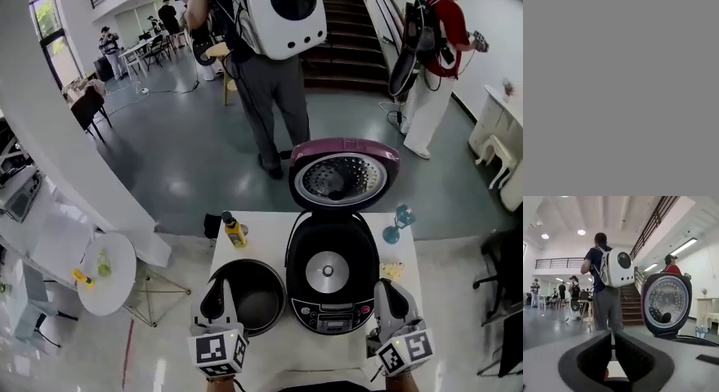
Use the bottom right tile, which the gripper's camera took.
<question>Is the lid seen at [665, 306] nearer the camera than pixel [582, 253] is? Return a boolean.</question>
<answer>True</answer>
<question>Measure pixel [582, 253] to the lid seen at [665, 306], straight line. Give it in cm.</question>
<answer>683.6 centimeters.</answer>
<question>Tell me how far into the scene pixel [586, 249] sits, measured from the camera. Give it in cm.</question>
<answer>583.3 centimeters.</answer>
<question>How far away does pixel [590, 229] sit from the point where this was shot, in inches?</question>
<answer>219.1 inches.</answer>
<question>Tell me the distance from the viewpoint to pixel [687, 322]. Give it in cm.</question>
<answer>255.0 centimeters.</answer>
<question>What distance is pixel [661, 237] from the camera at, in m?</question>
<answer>2.132 meters.</answer>
